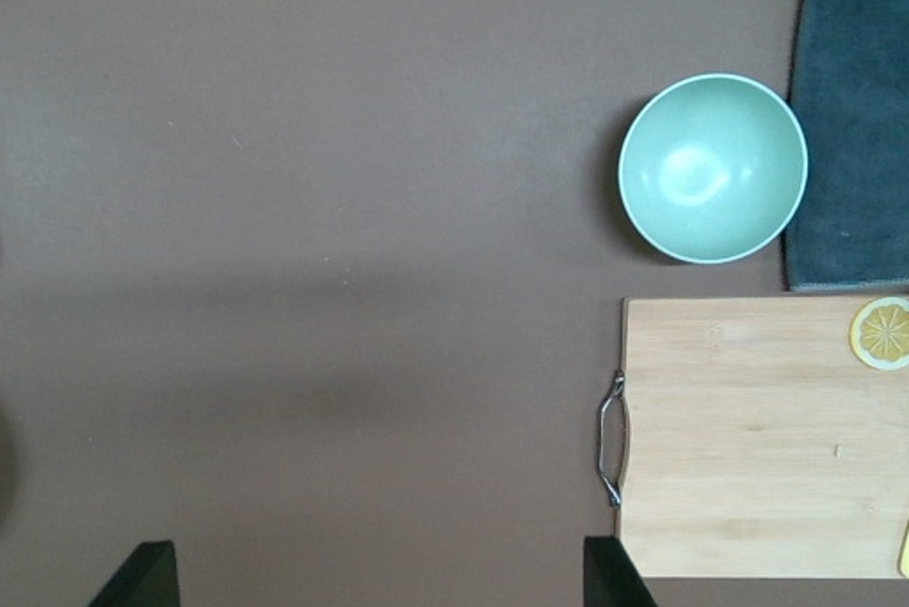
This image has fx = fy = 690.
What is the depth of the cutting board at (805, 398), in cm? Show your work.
Actual size ≈ 23.8 cm
Endpoints: (805, 296), (805, 577)
Apparent size = 577 - 296 = 281 px
Depth = focal length * actual size / apparent size = 690 * 23.8 / 281 = 58.4 cm
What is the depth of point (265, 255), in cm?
56.1
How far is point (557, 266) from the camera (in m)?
0.555
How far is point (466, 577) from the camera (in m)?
0.595
